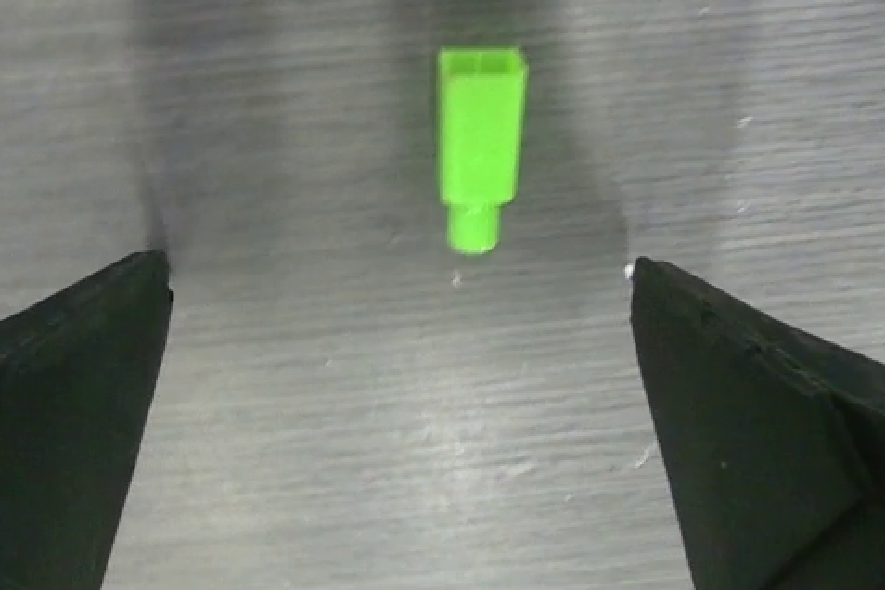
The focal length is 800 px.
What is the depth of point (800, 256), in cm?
16.2
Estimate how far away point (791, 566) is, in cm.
8.8
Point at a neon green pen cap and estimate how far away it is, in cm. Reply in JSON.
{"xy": [479, 71], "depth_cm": 12.8}
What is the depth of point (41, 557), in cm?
9.8
